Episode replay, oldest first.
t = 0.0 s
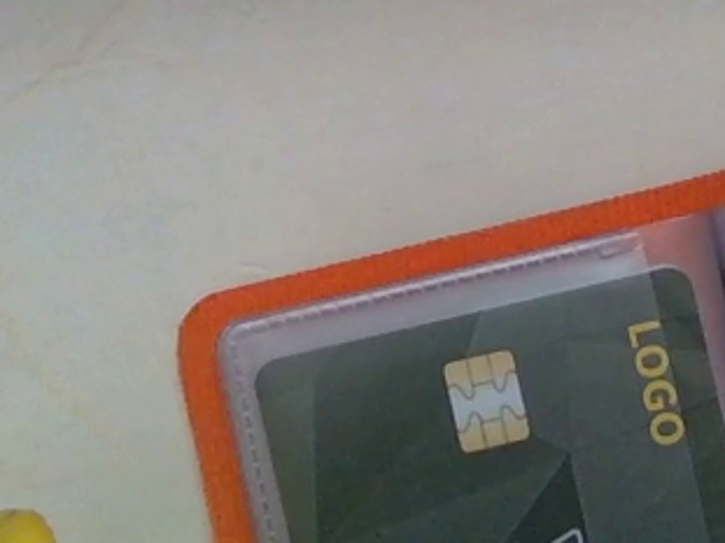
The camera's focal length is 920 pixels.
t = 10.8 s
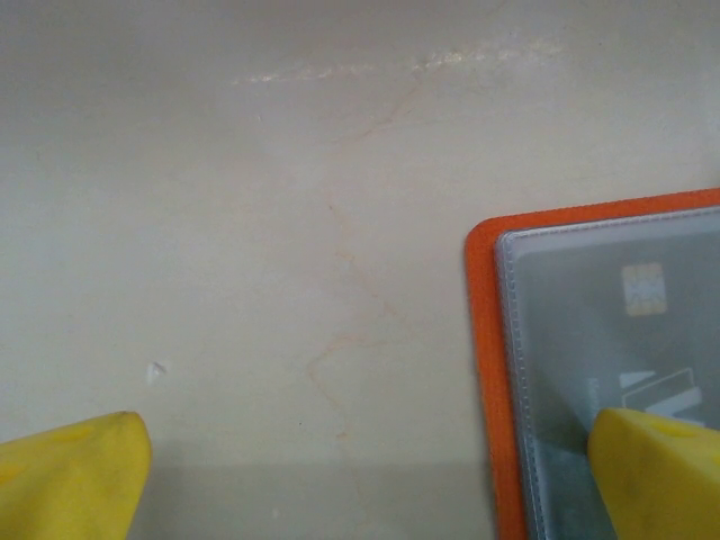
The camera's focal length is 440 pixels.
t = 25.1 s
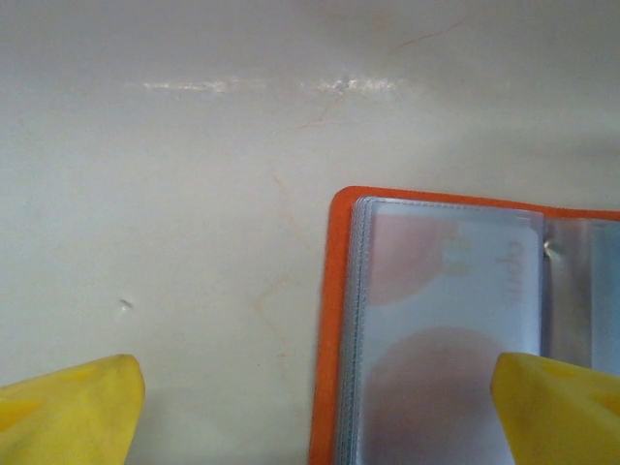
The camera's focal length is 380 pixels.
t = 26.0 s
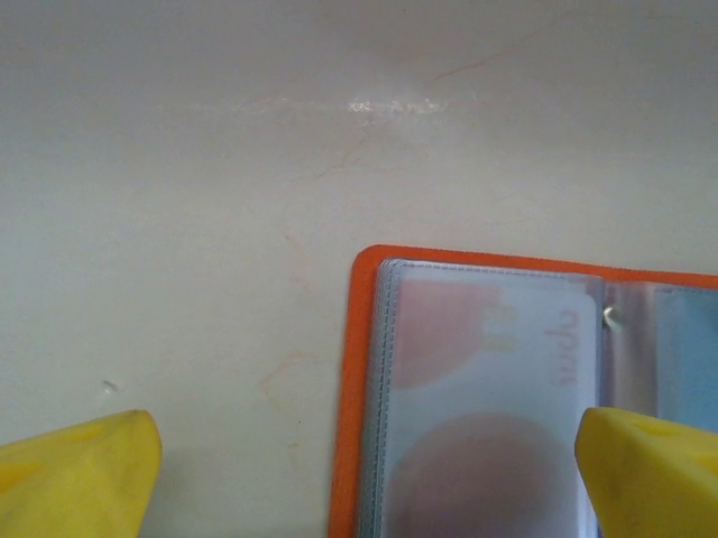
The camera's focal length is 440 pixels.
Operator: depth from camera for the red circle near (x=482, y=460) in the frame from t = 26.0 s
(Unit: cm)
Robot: approx. 11.9 cm
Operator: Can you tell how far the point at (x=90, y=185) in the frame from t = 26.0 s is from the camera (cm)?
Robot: approx. 11.8 cm
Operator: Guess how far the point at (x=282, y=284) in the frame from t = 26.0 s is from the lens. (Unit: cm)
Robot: approx. 12.0 cm
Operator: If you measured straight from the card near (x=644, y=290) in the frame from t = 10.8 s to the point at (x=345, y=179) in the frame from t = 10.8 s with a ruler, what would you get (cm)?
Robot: approx. 7.3 cm
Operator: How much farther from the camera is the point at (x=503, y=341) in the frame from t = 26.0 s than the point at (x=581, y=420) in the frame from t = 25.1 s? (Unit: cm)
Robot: 5.9 cm
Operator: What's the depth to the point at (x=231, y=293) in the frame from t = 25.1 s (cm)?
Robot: approx. 11.8 cm
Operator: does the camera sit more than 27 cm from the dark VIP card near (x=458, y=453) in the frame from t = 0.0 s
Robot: nope
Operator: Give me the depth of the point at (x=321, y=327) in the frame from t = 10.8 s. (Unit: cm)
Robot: approx. 10.8 cm
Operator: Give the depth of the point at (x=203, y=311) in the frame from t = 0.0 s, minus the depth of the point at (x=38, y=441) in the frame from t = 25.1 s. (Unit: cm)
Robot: 6.3 cm
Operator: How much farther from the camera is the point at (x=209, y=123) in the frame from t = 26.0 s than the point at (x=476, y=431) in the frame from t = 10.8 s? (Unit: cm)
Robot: 2.0 cm
